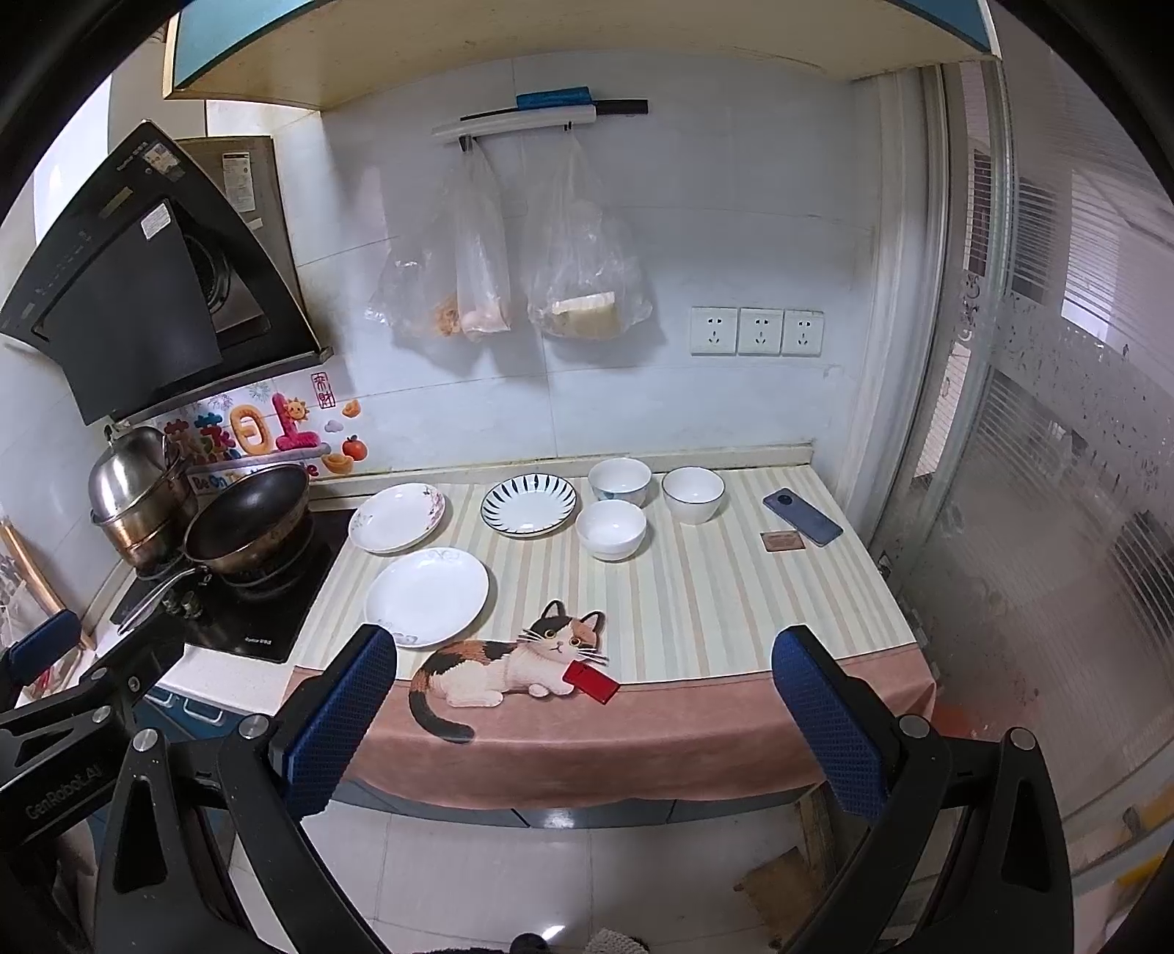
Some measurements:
If the camera's axes are x right, y down, z forward, what are the coordinates of the blue-grey phone relative to the camera, in m?
Answer:
(0.385, 0.000, 0.832)
